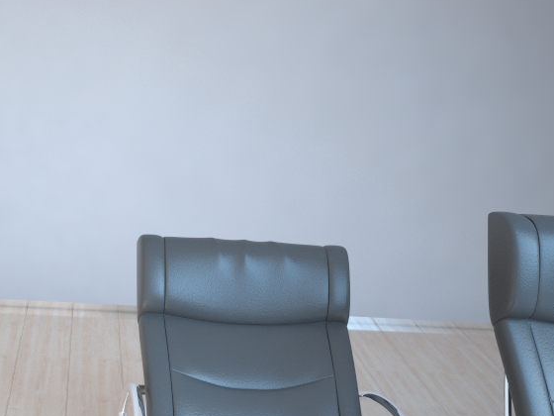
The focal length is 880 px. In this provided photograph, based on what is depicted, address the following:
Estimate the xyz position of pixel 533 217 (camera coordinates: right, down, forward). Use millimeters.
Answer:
(728, 29, 2591)

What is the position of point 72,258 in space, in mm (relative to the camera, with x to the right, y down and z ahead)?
(-1111, 271, 4691)

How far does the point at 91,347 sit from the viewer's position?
4311mm

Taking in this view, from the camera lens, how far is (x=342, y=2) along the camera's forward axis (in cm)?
464

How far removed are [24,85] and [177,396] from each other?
235 cm

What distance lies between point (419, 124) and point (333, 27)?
2.36 ft

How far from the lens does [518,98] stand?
195 inches

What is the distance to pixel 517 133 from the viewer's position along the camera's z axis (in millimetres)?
5017

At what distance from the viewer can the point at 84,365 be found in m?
4.09

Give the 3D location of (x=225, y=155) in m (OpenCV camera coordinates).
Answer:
(-0.28, -0.28, 4.72)

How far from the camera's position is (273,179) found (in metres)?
4.81

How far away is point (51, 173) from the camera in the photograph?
456 centimetres

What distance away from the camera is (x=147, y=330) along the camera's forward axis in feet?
9.27

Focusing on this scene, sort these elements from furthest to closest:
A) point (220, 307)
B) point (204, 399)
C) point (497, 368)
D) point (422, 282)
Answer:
1. point (422, 282)
2. point (497, 368)
3. point (220, 307)
4. point (204, 399)

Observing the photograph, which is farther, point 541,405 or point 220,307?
point 220,307

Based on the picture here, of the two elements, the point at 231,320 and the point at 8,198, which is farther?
the point at 8,198

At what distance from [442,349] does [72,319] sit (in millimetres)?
2030

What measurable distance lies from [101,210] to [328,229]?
127 centimetres

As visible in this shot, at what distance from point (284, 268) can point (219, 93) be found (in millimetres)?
1824

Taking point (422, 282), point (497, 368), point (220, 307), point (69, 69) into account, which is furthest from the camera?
point (422, 282)

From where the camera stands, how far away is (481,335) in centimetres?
520

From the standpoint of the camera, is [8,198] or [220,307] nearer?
[220,307]

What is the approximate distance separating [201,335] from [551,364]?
3.53ft
